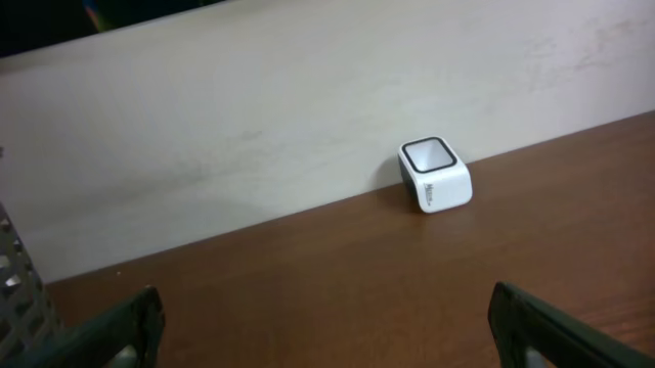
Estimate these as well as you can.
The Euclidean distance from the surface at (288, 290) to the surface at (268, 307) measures 35 millimeters.
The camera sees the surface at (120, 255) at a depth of 644 millimeters.
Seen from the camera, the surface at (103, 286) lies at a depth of 578 millimeters.
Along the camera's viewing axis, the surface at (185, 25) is 517 millimeters out.
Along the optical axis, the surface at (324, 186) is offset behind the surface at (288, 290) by 193 millimeters.
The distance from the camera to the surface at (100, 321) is 70 millimeters.
